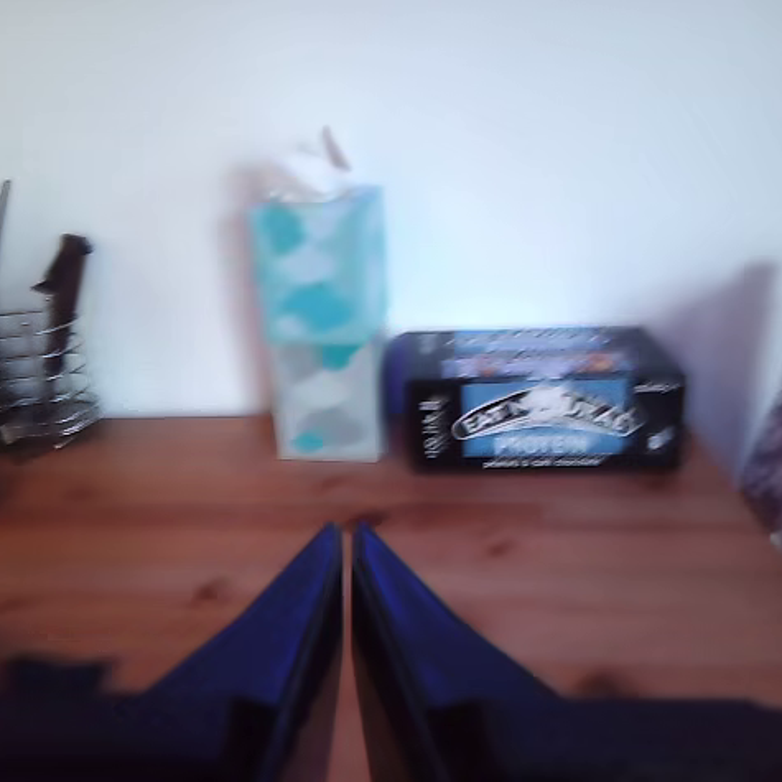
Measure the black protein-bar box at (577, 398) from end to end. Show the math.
Actual size ≈ 22.9 cm
Endpoints: (406, 400), (684, 397)
Size in the image = √((684 - 406)² + (400 - 397)²) = 278 px
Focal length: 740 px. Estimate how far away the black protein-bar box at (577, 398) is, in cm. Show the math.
Distance = focal length × actual size / size in the image = 740 × 22.9 / 278 = 61.0 cm
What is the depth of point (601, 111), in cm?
66.7
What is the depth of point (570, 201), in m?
0.702
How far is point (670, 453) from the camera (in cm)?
64.1
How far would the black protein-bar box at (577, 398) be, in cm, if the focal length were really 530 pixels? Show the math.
Distance = focal length × actual size / size in the image = 530 × 22.9 / 278 = 43.7 cm
